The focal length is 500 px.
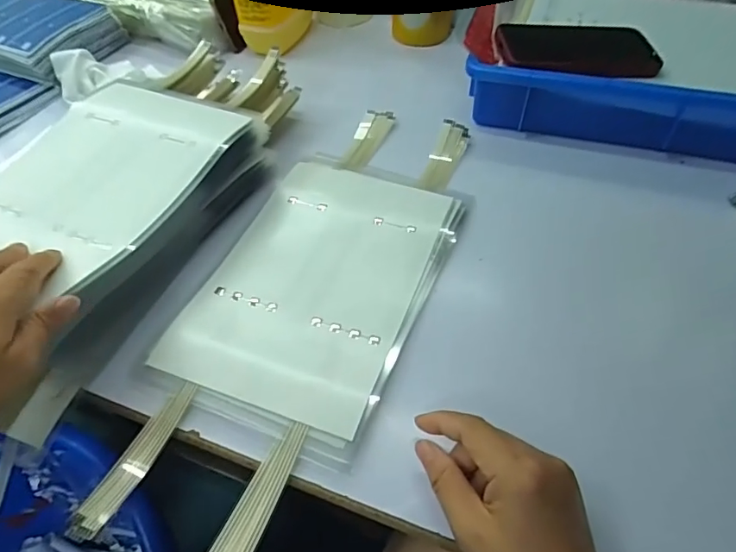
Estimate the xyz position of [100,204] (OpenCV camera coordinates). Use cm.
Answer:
(-22.0, -5.8, 41.1)

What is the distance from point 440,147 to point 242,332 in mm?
302

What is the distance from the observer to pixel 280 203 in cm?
49.5

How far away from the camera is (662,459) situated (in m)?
0.47

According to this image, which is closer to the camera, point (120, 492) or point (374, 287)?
point (120, 492)

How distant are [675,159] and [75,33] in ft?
2.43

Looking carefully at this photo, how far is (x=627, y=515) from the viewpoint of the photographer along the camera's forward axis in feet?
1.67

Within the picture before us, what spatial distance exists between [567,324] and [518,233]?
13.7 centimetres

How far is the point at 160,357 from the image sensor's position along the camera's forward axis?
38.3 cm

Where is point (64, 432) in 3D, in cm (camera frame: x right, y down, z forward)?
(-32.6, 16.8, 53.9)

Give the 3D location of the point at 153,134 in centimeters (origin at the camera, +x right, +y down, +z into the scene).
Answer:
(-19.7, -13.0, 45.9)

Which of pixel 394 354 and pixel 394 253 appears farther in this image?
pixel 394 253

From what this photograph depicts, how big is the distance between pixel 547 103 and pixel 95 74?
0.55 meters

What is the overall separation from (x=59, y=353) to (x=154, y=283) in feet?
0.29

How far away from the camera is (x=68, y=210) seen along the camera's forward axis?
410mm

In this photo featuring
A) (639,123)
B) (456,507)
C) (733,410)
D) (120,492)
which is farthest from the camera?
(639,123)

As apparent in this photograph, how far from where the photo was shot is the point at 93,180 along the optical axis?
1.410 ft

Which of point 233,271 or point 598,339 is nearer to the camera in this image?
point 233,271

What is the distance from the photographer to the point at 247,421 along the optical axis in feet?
1.16

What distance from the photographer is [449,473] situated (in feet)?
0.98

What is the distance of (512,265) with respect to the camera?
665 millimetres

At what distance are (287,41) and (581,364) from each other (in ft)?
1.89

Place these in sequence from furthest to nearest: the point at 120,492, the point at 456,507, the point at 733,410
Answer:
1. the point at 733,410
2. the point at 120,492
3. the point at 456,507
